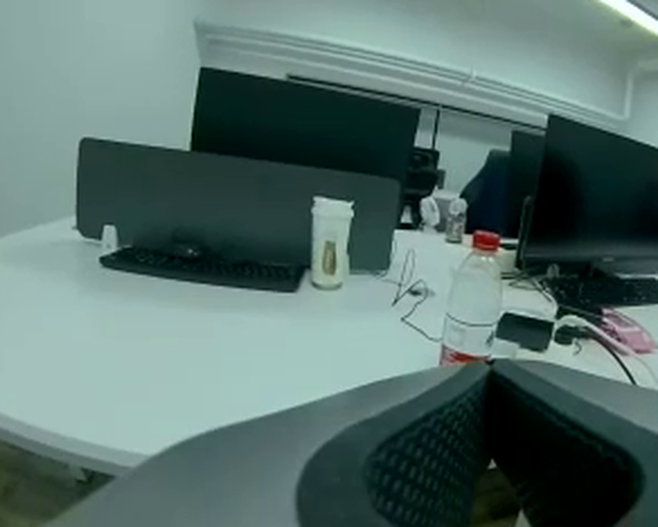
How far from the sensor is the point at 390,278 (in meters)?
0.888

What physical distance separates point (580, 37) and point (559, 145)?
4106 millimetres

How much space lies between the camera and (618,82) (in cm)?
290.6

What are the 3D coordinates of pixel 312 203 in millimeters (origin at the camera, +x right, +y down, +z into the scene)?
(-43, -140, 837)

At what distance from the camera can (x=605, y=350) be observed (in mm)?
489

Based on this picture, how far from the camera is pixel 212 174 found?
821 millimetres

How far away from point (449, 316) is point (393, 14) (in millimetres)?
3629

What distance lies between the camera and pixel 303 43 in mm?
2985

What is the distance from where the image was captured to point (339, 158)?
93.7 cm

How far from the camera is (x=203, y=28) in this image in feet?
9.344

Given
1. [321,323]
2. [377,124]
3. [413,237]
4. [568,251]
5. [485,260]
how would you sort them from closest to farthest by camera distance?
[485,260]
[321,323]
[568,251]
[377,124]
[413,237]

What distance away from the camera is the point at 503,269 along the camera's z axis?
36.58 inches

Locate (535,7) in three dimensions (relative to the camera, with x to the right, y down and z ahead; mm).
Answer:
(2148, -3012, 2733)

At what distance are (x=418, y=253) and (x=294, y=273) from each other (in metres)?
0.481

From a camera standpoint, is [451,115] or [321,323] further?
[451,115]

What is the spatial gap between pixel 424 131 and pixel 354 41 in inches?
52.56

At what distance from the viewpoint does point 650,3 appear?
6.019 ft

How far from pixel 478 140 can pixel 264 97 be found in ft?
11.982

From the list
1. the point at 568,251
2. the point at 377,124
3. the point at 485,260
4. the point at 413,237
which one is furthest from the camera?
the point at 413,237

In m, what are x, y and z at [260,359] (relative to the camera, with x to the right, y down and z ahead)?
(-0.102, 0.137, 0.527)

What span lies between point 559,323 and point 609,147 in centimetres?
51.6

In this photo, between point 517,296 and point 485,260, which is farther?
point 517,296

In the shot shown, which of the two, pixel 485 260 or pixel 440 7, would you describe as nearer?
pixel 485 260
